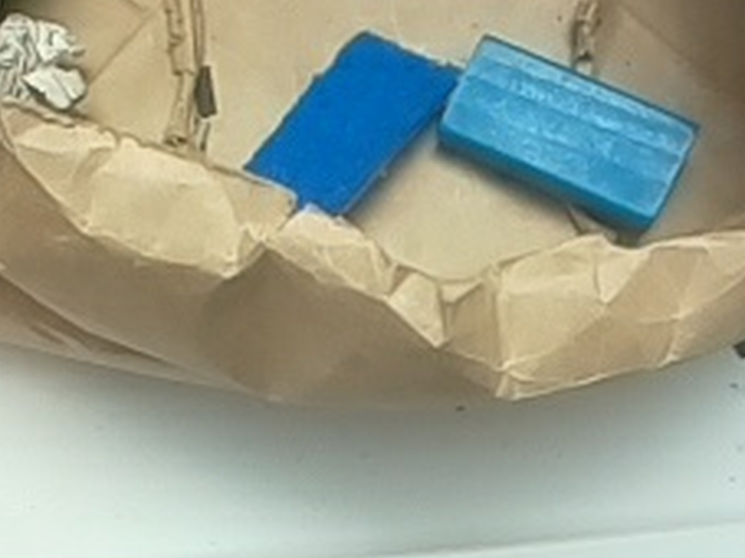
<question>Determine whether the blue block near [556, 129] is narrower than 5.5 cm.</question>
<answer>yes</answer>
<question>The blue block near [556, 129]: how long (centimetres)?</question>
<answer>around 6.1 cm</answer>
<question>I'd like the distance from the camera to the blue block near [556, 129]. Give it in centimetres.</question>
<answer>around 28.1 cm</answer>
